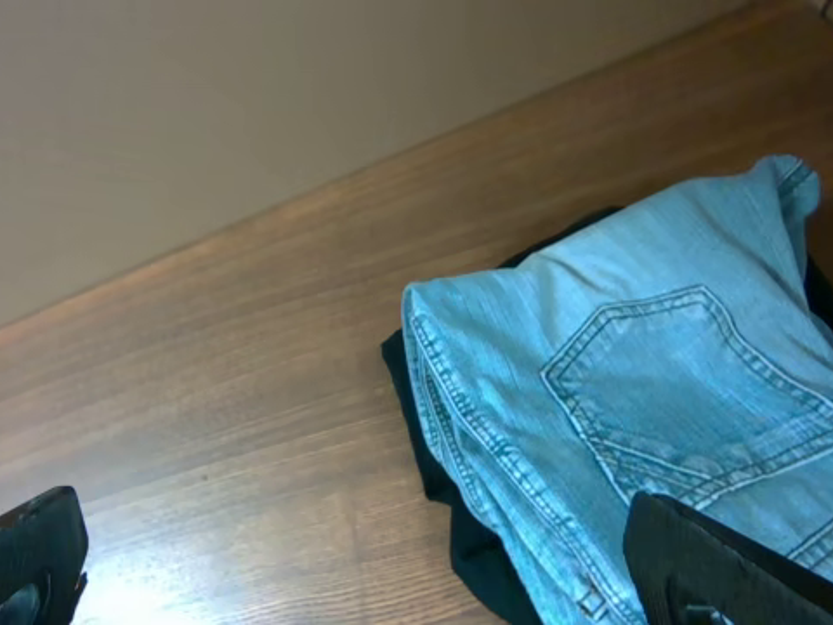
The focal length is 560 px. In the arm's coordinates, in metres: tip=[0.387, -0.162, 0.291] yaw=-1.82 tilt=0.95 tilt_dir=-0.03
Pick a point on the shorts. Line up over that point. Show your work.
Shorts: at (651, 372)
Going straight down, the gripper lands at: (500, 583)
Gap right in the picture: about 0.098 m
Gap up in the picture: about 0.111 m
Picture right, in the arm's axes = (cos(yaw), sin(yaw)) = (cos(-1.82), sin(-1.82)) = (-0.247, -0.969)
Picture up, in the arm's axes = (-sin(yaw), cos(yaw)) = (0.969, -0.247)
Move = gap right * picture right + gap up * picture up = 0.098 * (-0.247, -0.969) + 0.111 * (0.969, -0.247) = (0.083, -0.122) m
New position = tip + move = (0.387, -0.162) + (0.083, -0.122) = (0.470, -0.284) m
Distance to move = sqrt(0.083^2 + (-0.122)^2) = 0.148 m
Lined up already (within 0.02 m)? 0.148 >= 0.02, so no
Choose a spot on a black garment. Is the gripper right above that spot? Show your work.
Black garment: at (486, 539)
Going straight down, the gripper lands at: (500, 583)
Gap right in the picture: about -0.006 m
Gap up in the picture: about 0.022 m
Picture right, in the arm's axes = (cos(yaw), sin(yaw)) = (cos(-1.82), sin(-1.82)) = (-0.247, -0.969)
Picture up, in the arm's axes = (-sin(yaw), cos(yaw)) = (0.969, -0.247)
Move = gap right * picture right + gap up * picture up = -0.006 * (-0.247, -0.969) + 0.022 * (0.969, -0.247) = (0.023, 0.000) m
New position = tip + move = (0.387, -0.162) + (0.023, 0.000) = (0.410, -0.162) m
Distance to move = sqrt(0.023^2 + 0.000^2) = 0.023 m
Lined up (within 0.02 m)? 0.023 >= 0.02, so no
